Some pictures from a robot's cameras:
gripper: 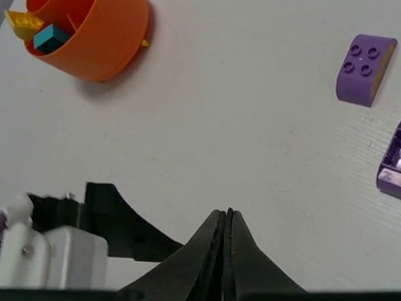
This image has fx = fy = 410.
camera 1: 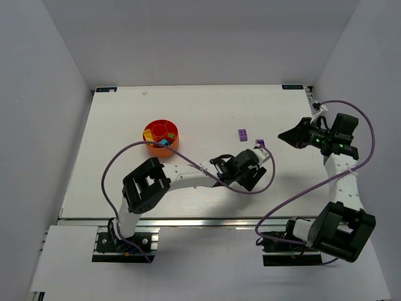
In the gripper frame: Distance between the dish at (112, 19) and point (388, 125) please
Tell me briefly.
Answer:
Between the dish at (112, 19) and point (388, 125), the distance is 33.9 cm.
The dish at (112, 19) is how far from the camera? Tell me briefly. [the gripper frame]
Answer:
Along the camera's viewing axis, the dish at (112, 19) is 50.6 cm out.
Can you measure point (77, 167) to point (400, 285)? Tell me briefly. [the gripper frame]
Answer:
The vector from point (77, 167) to point (400, 285) has a length of 43.0 cm.
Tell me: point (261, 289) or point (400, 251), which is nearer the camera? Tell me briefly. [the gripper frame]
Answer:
The nearer to the camera, of point (261, 289) and point (400, 251), is point (261, 289).
